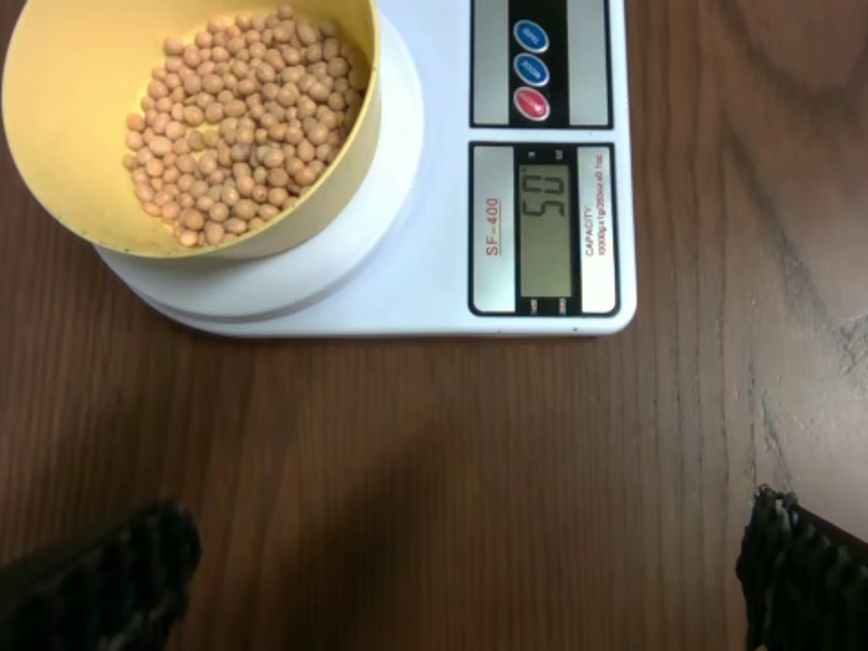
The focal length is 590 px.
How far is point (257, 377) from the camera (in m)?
0.23
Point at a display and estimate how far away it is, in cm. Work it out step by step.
Pixel: (547, 259)
Opposite edges: (546, 165), (546, 297)
Size in the image = 297 - 165 = 132 px
Physical size ~ 5.1 cm
Distance from the camera = focal length * physical size / size in the image = 590 * 5.1 / 132 = 22.8 cm
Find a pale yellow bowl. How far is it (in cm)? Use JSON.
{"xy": [84, 55], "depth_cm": 19.5}
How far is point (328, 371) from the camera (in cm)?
23.1
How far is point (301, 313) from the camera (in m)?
0.22
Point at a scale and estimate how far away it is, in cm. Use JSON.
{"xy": [474, 245], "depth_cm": 21.6}
